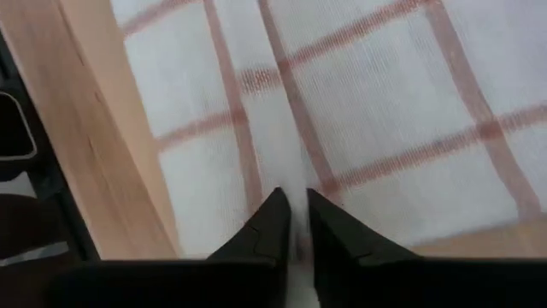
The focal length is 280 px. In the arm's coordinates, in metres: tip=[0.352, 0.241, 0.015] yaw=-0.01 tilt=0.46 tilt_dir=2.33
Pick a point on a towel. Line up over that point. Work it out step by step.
Towel: pixel (295, 181)
Spot straight below the gripper: (308, 193)
Gap right in the image ≈ -0.006 m
Gap up in the image ≈ 0.006 m
Image right, in the arm's axes = (cos(yaw), sin(yaw)) = (cos(-0.01), sin(-0.01)) = (1.000, -0.010)
Image up, in the arm's axes = (-sin(yaw), cos(yaw)) = (0.010, 1.000)
Move = gap right × image right + gap up × image up = -0.006 × (1.000, -0.010) + 0.006 × (0.010, 1.000) = (-0.006, 0.006) m
New position = tip + move = (0.352, 0.241) + (-0.006, 0.006) = (0.346, 0.247) m
Length of the move = √((-0.006)² + 0.006²) = 0.008 m
Lined up before the move (within 0.02 m)? 0.008 < 0.02, so yes
